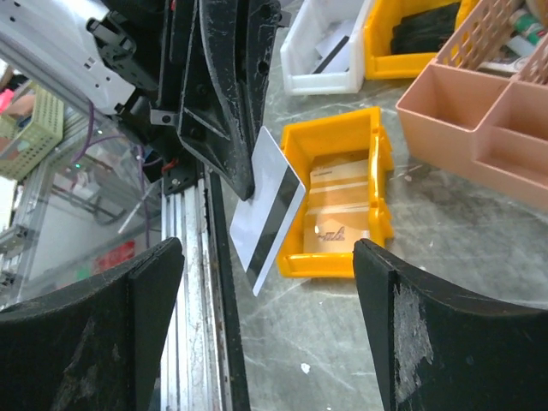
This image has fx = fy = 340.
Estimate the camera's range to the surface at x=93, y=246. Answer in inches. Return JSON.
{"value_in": 25.8}
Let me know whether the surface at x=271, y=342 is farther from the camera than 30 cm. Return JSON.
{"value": true}
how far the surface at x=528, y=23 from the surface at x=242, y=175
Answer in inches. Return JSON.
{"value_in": 16.4}
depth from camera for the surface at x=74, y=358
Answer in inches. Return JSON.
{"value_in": 2.7}
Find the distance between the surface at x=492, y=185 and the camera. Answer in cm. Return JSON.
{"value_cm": 34.2}
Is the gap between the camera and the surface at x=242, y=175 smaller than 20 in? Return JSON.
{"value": true}
